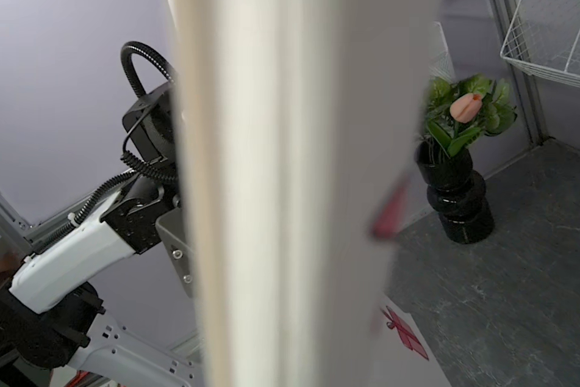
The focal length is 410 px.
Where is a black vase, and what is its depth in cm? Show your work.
Location: (457, 187)
Edges: (427, 198), (484, 181)
Apparent span = √((484 - 427)² + (198 - 181)²) = 59 px
True span ≈ 10.1 cm
Distance from the camera = focal length × true span / apparent span = 410 × 10.1 / 59 = 70.2 cm
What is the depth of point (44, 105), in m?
0.734
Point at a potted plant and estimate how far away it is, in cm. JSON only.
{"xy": [469, 108], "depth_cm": 59.7}
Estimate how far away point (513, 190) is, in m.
0.811
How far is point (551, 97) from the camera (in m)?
0.829
